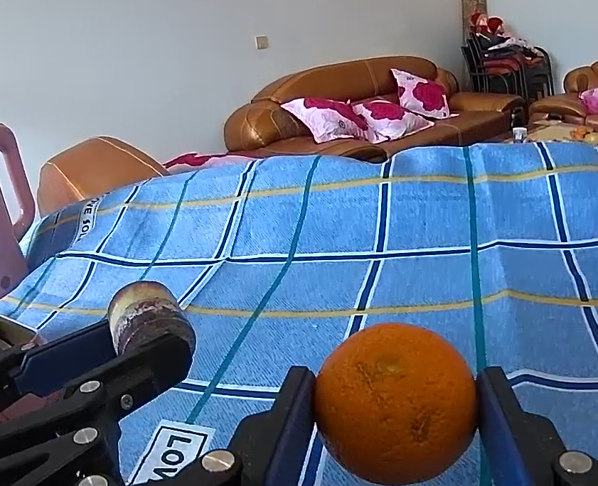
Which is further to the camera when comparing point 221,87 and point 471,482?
point 221,87

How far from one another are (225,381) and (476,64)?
4.012 m

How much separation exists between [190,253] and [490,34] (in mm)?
3933

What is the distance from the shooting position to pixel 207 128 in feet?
8.604

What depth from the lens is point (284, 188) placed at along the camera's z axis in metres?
0.434

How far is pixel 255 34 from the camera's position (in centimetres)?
265.5

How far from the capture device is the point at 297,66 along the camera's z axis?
2887mm

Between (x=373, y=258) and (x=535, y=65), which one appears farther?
(x=535, y=65)

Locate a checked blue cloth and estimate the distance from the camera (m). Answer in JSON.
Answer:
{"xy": [459, 258], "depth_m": 0.322}

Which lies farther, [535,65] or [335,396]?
[535,65]

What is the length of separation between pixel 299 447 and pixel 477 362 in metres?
0.153

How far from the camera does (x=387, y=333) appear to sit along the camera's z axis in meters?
0.114

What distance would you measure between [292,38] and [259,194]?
8.989ft

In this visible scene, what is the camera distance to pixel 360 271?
1.126 feet

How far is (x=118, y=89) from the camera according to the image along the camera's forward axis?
222.8cm

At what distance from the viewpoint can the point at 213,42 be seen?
8.202 ft

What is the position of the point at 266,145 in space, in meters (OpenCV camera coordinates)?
(-0.196, -0.548, 2.430)

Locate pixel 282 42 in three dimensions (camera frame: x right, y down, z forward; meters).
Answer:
(-0.163, -1.368, 2.781)
